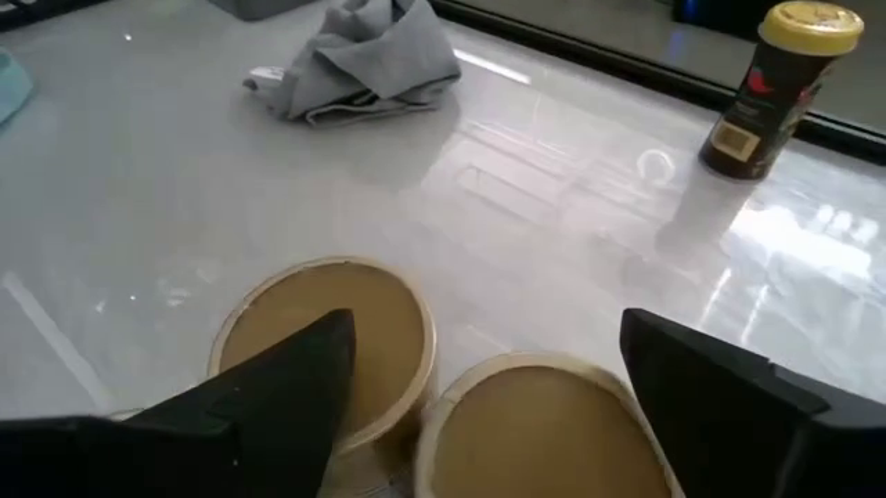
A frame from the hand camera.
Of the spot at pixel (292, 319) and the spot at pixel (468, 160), the spot at pixel (292, 319) is higher.
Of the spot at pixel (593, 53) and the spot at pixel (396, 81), the spot at pixel (593, 53) is lower.
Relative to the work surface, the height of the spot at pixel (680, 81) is 1.6 cm.
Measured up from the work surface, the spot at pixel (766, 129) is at 4.5 cm.
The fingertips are 12.9 cm off the work surface.
